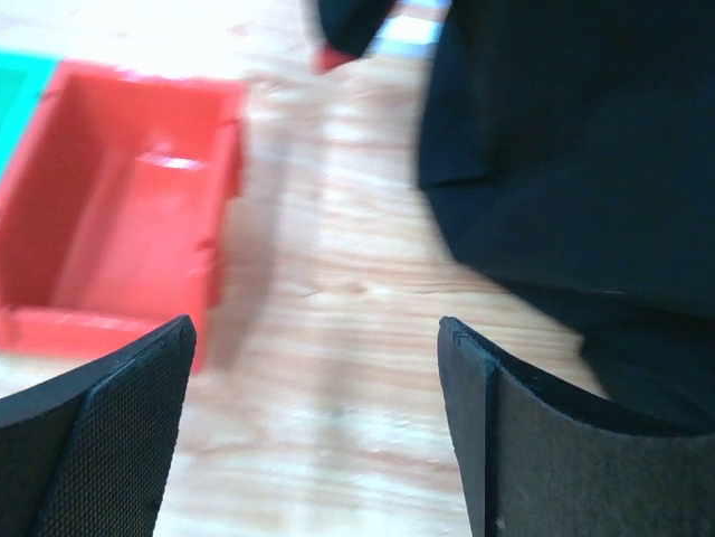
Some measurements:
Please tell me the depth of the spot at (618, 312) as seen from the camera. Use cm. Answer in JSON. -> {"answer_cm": 28.5}
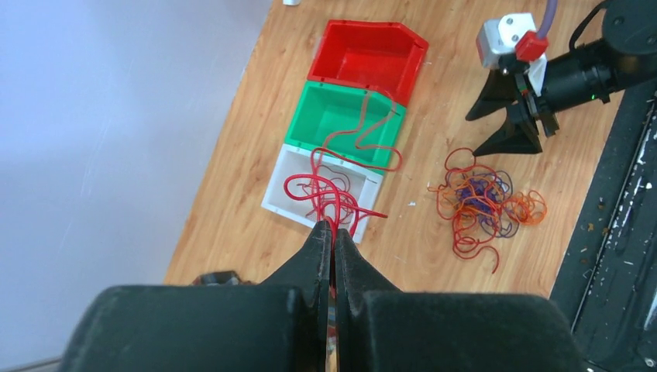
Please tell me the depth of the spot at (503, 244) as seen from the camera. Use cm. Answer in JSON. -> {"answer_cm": 49.5}
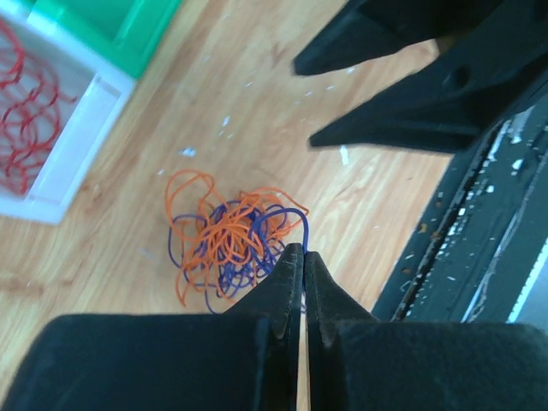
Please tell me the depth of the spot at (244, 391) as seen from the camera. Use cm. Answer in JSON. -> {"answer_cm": 3.3}
